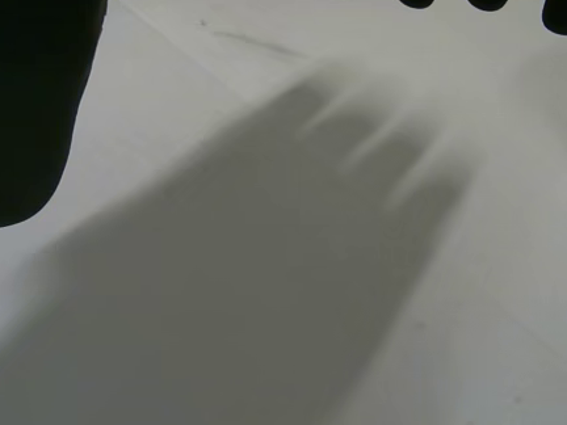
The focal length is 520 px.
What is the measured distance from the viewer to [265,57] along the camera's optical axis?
0.765 ft

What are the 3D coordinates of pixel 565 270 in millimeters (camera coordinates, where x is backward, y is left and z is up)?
(-216, -122, -26)

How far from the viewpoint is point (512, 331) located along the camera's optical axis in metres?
0.186

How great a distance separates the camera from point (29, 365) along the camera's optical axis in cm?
13.0

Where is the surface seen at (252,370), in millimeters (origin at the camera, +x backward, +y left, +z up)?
(-147, 8, -44)

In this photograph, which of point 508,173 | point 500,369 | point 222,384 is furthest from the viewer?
point 508,173

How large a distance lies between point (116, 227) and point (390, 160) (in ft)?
0.383

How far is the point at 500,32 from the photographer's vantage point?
34.3 cm

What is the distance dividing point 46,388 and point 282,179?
10.1 cm

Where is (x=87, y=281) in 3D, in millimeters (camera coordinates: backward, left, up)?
(-147, 53, -19)

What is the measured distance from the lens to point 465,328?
18.0 centimetres

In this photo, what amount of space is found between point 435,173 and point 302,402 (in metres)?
0.122

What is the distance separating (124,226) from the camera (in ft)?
0.524

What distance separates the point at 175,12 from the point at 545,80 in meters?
0.239

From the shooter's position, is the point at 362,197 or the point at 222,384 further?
the point at 362,197

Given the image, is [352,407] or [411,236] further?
[411,236]

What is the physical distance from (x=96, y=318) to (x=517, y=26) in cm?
35.2

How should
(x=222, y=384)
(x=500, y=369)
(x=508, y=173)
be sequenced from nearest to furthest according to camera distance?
(x=222, y=384) < (x=500, y=369) < (x=508, y=173)

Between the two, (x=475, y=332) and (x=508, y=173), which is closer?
(x=475, y=332)

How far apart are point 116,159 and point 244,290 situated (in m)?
0.061

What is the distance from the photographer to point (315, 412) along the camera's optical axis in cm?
14.6

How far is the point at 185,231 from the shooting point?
16.6 cm

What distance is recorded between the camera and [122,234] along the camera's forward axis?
158mm
